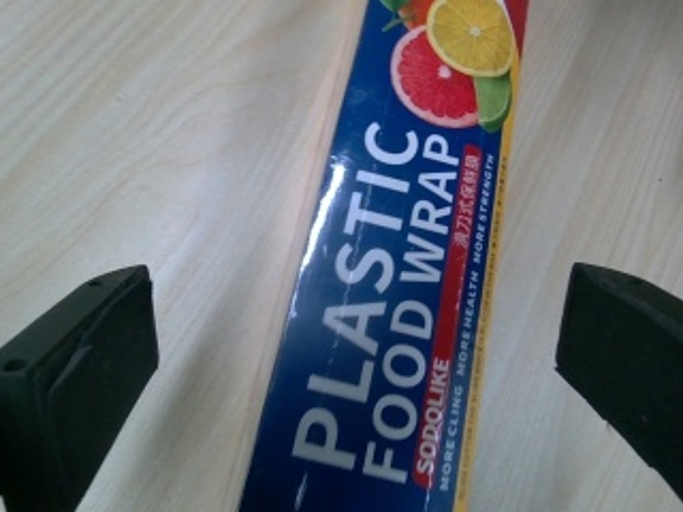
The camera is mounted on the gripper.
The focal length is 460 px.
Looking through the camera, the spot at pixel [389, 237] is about 4 inches away.
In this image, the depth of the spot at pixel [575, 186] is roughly 8 inches.
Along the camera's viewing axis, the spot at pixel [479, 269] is 5 inches out.
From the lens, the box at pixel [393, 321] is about 4 inches away.
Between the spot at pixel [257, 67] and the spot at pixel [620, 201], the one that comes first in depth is the spot at pixel [257, 67].
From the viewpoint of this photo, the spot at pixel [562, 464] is 7 inches away.
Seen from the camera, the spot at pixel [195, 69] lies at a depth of 7 inches.
